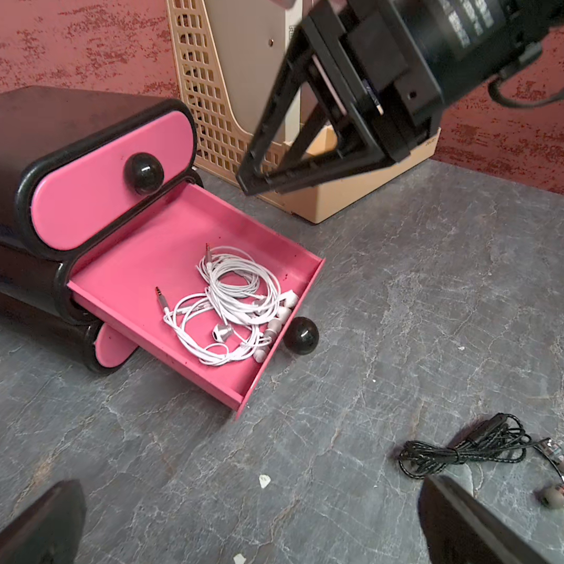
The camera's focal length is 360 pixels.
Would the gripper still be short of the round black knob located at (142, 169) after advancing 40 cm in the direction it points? No
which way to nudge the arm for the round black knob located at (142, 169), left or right To bring the tool in line with the round black knob located at (142, 169), nudge it left.
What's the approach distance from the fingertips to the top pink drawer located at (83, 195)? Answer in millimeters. The remaining forward travel before the fingers are even with the top pink drawer located at (83, 195) is 189 mm.
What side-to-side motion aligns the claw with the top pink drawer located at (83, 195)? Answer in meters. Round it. Lining my fingers up with the top pink drawer located at (83, 195) takes a sideways move of 0.12 m to the left.
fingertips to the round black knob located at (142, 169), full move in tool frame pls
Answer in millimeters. Using the gripper's own axes, the move from the fingertips to the round black knob located at (142, 169) is 83 mm to the left, 46 mm up and 218 mm forward.
